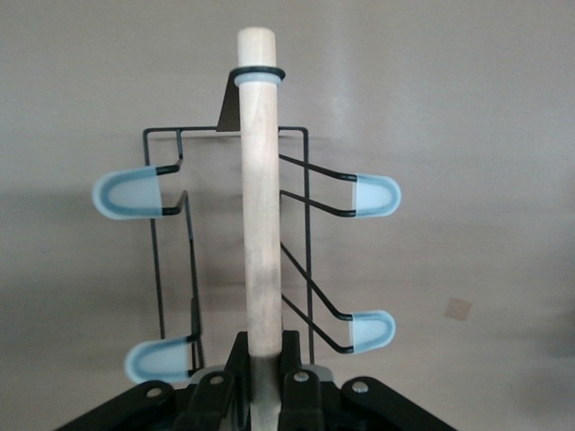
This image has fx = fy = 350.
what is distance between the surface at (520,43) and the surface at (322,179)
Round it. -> Around 26 cm.
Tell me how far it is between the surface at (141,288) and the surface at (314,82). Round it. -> Around 26 cm, point to point.
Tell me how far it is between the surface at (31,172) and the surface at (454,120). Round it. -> Roughly 41 cm in a straight line.
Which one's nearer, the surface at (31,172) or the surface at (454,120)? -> That would be the surface at (31,172).
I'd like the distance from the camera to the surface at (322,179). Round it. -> The depth is 35 cm.
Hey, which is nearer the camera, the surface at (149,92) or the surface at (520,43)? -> Closer: the surface at (149,92)
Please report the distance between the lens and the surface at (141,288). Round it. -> I'd estimate 33 cm.
